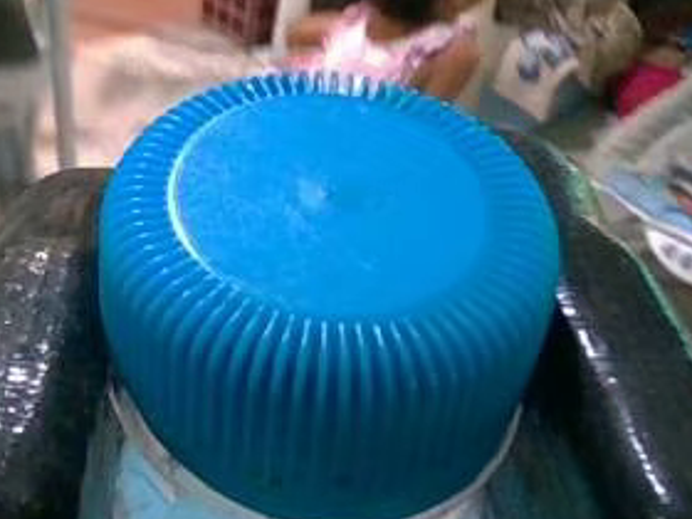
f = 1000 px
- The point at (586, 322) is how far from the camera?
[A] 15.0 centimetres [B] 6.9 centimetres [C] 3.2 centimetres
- [B] 6.9 centimetres
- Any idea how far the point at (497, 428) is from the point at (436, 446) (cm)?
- 0.6 centimetres.
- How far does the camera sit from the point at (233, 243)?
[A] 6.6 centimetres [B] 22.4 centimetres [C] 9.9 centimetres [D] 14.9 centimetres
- [A] 6.6 centimetres
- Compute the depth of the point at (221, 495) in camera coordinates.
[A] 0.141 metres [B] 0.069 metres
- [B] 0.069 metres
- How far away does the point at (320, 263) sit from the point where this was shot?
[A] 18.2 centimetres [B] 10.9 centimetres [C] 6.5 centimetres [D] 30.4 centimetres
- [C] 6.5 centimetres
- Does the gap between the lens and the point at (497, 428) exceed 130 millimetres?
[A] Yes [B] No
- [B] No
